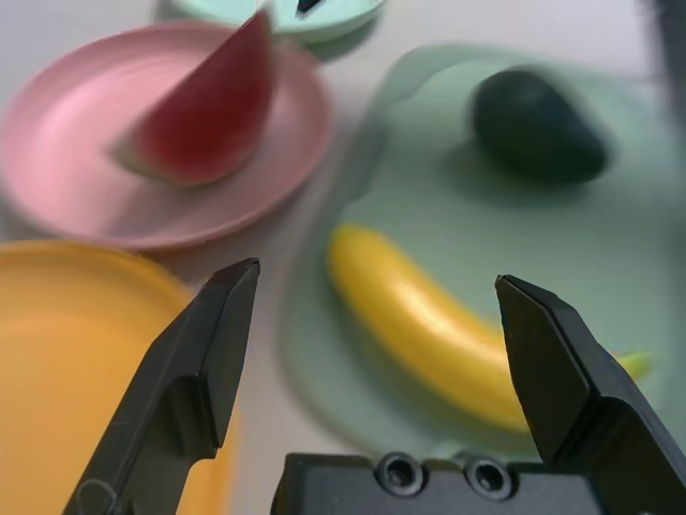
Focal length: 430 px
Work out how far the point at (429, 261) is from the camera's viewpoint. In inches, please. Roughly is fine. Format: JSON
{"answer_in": 9}

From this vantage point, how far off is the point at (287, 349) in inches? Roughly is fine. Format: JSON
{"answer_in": 8}

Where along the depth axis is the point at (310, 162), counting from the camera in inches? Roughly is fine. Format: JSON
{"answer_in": 10}

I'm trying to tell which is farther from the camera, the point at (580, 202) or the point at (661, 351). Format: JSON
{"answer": "point at (580, 202)"}

